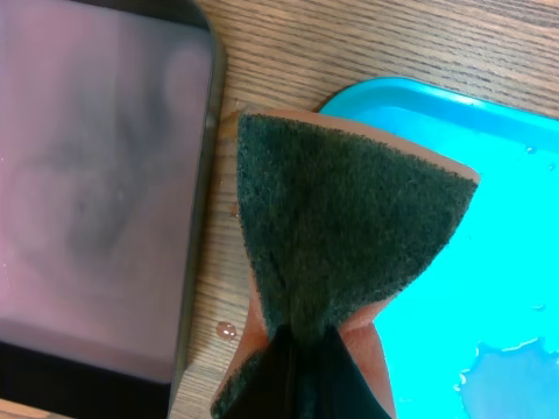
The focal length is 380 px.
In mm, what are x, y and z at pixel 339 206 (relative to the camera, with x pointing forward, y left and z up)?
(89, -14, 1)

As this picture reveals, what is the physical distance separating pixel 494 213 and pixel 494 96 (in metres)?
0.068

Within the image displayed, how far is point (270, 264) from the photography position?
3.66 inches

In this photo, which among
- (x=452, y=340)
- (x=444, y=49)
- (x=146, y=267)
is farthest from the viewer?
(x=146, y=267)

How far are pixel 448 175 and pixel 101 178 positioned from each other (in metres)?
0.233

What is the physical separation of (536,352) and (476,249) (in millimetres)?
82

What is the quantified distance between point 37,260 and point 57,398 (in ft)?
0.324

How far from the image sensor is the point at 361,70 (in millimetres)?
215

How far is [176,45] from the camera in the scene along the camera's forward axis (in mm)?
230

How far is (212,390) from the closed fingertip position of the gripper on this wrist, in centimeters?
22.9

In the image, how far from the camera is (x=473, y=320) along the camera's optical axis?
0.775 ft

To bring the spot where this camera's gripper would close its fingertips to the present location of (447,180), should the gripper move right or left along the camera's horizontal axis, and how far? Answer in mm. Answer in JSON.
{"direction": "right", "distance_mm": 36}

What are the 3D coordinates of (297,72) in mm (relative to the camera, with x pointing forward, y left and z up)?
(222, -11, 81)

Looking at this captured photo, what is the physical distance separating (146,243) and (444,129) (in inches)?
8.10

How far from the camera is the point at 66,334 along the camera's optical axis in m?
0.298

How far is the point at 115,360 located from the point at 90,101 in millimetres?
190

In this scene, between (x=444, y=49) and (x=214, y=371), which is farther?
(x=214, y=371)

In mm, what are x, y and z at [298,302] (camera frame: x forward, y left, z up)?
(90, -5, -22)

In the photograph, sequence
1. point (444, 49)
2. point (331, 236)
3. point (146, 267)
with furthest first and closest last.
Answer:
point (146, 267), point (444, 49), point (331, 236)

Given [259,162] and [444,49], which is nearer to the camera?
[259,162]

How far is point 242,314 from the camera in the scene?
0.885 feet

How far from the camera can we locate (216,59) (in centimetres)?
22.4

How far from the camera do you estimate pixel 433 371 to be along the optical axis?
0.250 metres

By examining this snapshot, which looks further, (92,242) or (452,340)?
(92,242)

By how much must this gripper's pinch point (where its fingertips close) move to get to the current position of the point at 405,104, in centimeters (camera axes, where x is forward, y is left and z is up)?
(11.4, -6.6, 9.4)

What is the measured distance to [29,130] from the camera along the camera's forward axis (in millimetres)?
261

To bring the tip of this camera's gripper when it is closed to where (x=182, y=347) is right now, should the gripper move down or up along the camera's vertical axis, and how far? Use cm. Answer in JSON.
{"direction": "down", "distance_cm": 6.4}
